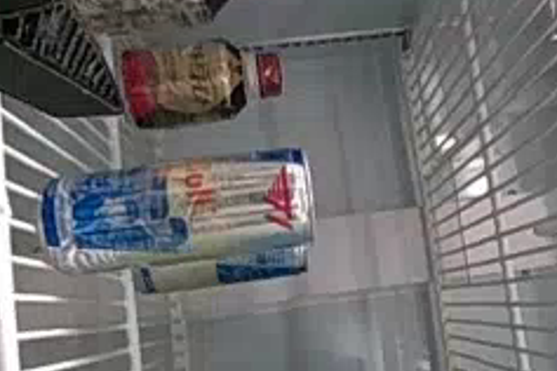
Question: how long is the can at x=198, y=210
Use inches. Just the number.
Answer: 5.2

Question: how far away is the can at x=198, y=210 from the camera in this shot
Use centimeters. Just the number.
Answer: 24.6

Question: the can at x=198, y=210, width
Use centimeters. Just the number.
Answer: 4.9

